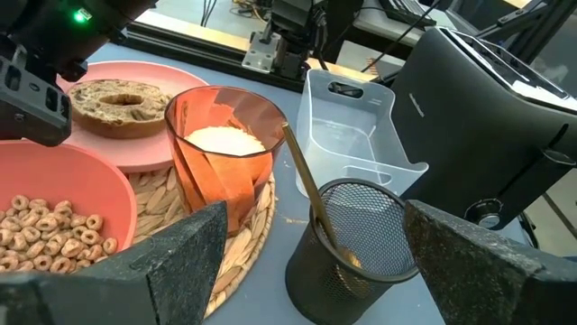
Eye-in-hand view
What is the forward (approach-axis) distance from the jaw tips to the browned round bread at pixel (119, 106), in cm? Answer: 22.2 centimetres
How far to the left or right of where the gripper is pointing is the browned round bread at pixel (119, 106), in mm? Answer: 198 millimetres left
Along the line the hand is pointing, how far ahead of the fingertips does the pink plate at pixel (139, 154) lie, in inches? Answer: 7.5 inches
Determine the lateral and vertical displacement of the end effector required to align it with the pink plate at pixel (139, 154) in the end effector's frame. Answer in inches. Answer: 6.6 inches left; 1.5 inches down
